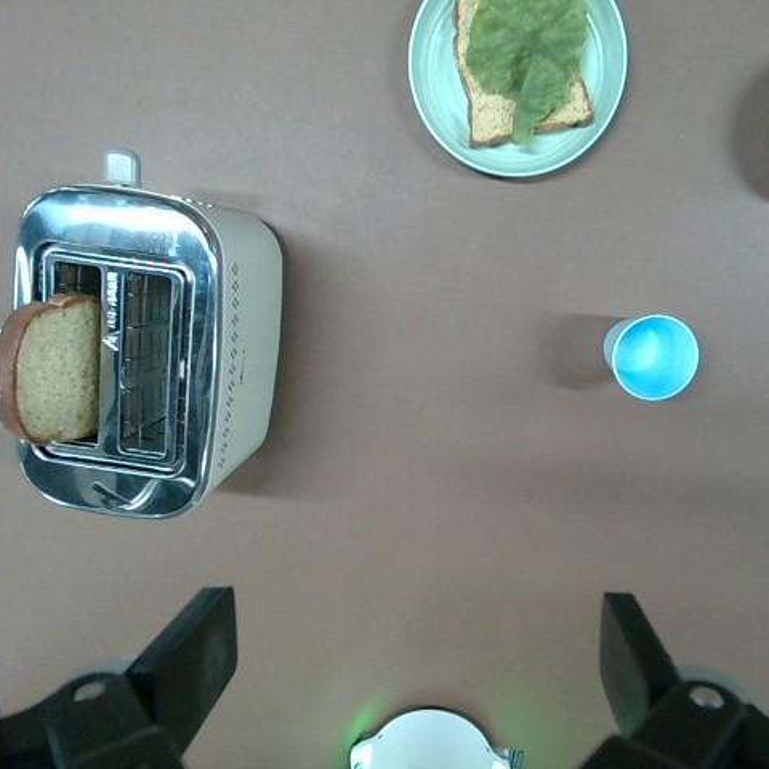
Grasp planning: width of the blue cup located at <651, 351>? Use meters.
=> 0.082 meters.
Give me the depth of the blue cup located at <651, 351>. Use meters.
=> 0.613 meters.
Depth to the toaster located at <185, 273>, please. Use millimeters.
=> 448 millimeters.
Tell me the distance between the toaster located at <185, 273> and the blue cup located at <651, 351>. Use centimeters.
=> 42.4 centimeters.
